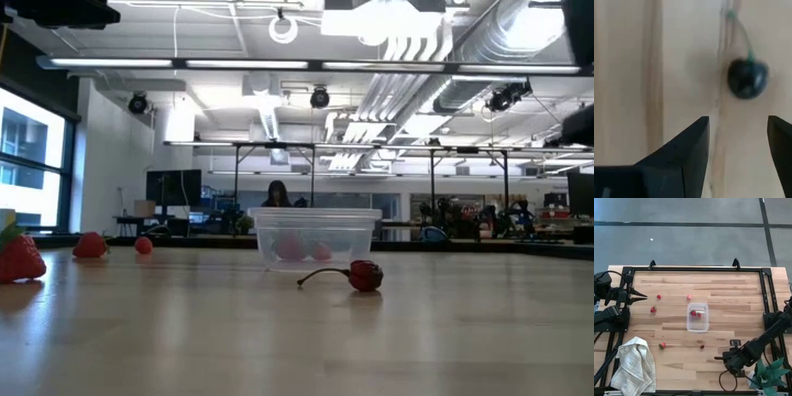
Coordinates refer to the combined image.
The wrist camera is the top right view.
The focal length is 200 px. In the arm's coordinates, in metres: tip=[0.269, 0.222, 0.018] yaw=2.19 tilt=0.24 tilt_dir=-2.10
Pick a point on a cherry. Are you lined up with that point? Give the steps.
Cherry: at (747, 78)
Spot straight below the gripper: (741, 115)
Error right in the image ~ 0.004 m
Error up in the image ~ 0.026 m
Image right, in the arm's axes = (cos(yaw), sin(yaw)) = (cos(2.19), sin(2.19)) = (-0.580, 0.814)
Image up, in the arm's axes = (-sin(yaw), cos(yaw)) = (-0.814, -0.580)
Move = error right * image right + error up * image up = 0.004 * (-0.580, 0.814) + 0.026 * (-0.814, -0.580) = (-0.023, -0.012) m
Goal = tip + move = (0.269, 0.222) + (-0.023, -0.012) = (0.246, 0.210) m
Length of the move = sqrt((-0.023)**2 + (-0.012)**2) = 0.026 m
Lined up (within 0.02 m)? 0.026 >= 0.02, so no
